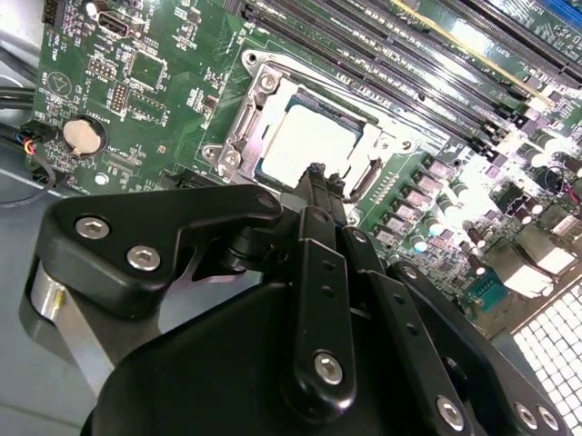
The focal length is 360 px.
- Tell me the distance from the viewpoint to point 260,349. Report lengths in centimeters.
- About 6.9 centimeters.
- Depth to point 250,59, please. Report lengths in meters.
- About 0.179 meters.
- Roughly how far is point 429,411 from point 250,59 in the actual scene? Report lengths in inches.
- About 6.6 inches.
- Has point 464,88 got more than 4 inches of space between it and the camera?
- Yes.
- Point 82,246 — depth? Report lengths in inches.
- About 2.6 inches.
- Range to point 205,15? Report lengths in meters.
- About 0.169 meters.
